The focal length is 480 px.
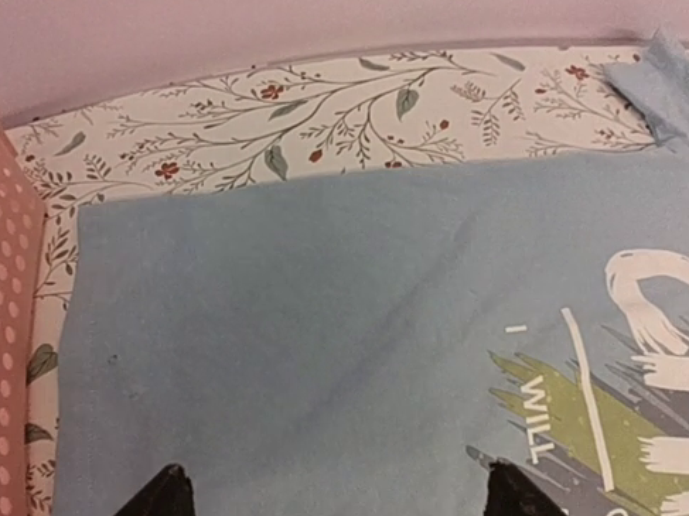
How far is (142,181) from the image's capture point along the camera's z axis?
28.7cm

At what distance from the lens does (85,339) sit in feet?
0.761

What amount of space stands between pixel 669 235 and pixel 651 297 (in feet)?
0.166

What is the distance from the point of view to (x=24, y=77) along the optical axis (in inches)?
12.30

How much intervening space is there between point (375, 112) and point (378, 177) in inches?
2.29

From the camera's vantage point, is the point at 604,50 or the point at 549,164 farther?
the point at 604,50

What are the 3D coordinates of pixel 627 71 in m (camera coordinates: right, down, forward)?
(0.230, -0.150, 0.326)

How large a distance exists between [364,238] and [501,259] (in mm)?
75

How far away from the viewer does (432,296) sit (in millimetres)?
240

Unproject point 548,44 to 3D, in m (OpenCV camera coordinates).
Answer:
(0.173, -0.179, 0.356)

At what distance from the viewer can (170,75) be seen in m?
0.347

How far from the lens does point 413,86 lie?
0.322 m

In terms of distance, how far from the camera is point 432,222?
26.2cm

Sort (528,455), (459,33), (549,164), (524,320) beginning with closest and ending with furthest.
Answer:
(528,455)
(524,320)
(549,164)
(459,33)

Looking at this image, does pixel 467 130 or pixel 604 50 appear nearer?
pixel 467 130

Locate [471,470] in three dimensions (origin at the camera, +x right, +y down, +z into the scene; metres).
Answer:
(0.057, 0.095, 0.197)

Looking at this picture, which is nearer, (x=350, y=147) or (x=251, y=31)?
(x=350, y=147)

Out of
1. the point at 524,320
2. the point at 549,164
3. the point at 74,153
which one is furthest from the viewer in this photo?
the point at 74,153

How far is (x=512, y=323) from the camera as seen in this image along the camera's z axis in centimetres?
23.1

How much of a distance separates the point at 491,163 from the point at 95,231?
246 mm

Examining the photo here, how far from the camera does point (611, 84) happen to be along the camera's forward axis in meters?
0.326

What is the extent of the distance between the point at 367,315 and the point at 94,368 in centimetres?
14.5

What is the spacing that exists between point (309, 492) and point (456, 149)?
215 mm
